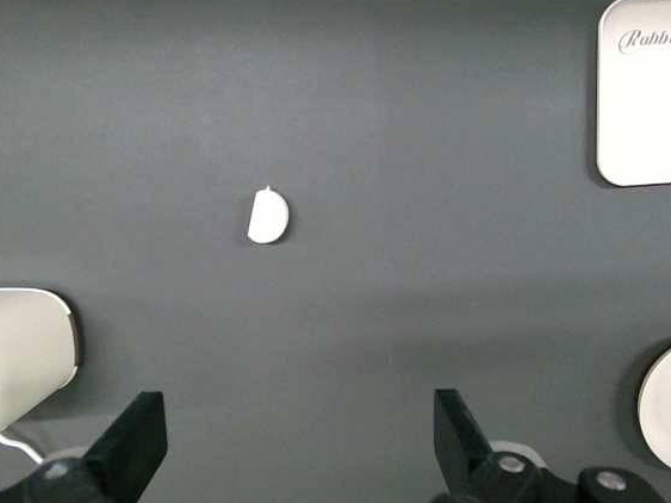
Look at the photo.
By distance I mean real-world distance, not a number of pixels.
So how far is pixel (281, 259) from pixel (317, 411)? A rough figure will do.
21 centimeters

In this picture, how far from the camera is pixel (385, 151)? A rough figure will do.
57 centimeters

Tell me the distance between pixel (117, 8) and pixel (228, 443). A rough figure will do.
57 centimeters

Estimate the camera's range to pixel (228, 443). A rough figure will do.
63 centimeters

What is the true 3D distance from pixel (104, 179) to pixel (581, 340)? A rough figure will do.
65 centimeters

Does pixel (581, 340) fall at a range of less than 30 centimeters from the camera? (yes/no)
No

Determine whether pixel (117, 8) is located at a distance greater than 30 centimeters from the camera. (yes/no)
Yes

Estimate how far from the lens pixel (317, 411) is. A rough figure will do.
62 centimeters

